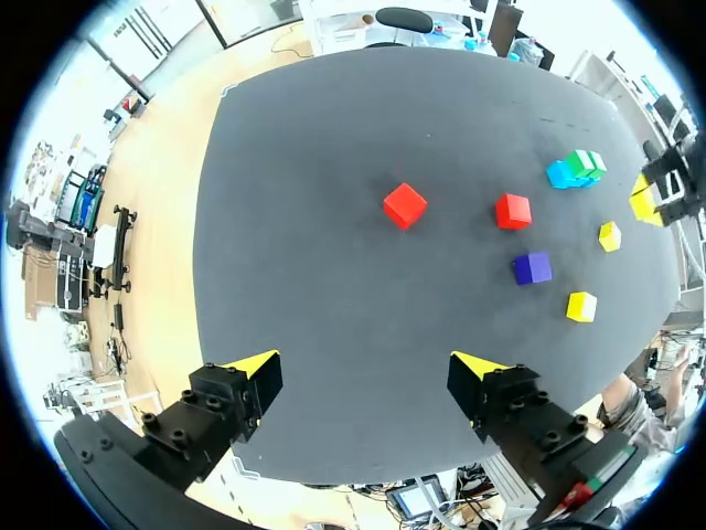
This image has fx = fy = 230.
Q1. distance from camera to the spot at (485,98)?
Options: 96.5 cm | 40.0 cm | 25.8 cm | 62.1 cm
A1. 25.8 cm

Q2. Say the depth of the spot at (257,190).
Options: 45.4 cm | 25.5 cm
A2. 25.5 cm

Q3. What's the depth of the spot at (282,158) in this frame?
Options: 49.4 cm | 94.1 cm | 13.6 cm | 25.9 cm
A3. 25.9 cm

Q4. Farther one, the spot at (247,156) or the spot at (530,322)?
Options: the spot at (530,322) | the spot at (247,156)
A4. the spot at (247,156)

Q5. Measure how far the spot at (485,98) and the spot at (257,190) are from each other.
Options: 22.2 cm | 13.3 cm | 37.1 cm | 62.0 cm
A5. 37.1 cm

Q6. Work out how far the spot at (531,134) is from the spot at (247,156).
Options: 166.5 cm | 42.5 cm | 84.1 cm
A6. 42.5 cm

